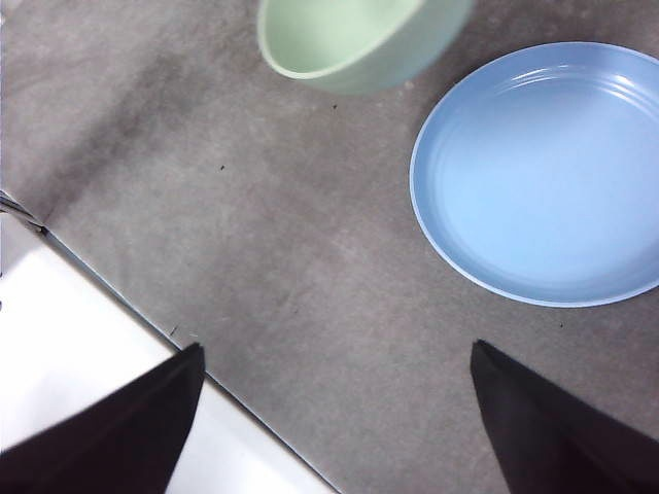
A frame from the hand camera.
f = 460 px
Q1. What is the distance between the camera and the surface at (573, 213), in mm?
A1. Close to 327 mm.

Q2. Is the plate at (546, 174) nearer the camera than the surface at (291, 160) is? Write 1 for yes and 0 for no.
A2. 1

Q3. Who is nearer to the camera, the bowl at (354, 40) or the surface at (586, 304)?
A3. Looks like the surface at (586, 304).

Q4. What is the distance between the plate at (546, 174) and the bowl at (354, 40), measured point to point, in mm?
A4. ~174 mm

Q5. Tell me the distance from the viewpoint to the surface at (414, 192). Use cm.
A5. It's about 35 cm away.

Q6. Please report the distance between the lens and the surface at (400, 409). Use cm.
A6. Maybe 33 cm.

